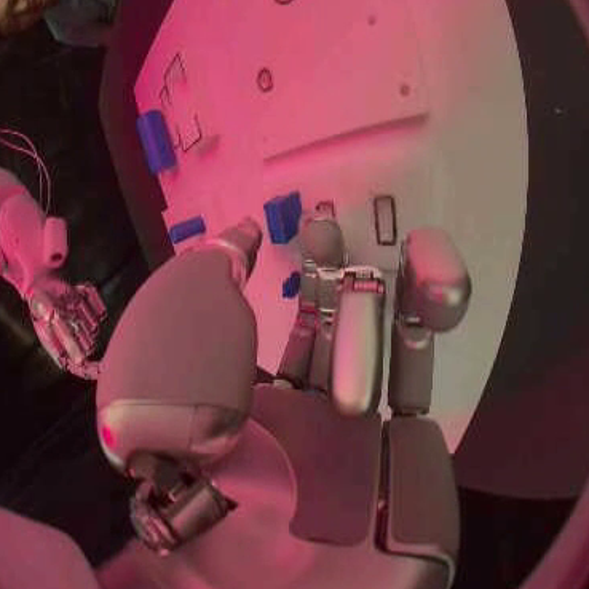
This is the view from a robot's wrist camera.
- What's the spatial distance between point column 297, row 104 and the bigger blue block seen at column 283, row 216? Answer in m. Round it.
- Approximately 0.05 m
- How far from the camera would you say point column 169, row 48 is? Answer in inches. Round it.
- Approximately 5 in
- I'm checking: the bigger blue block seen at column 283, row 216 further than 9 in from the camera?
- Nope
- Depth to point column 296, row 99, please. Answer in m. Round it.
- Approximately 0.10 m
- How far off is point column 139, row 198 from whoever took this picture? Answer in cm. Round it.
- Approximately 32 cm
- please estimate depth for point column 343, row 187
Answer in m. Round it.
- Approximately 0.12 m
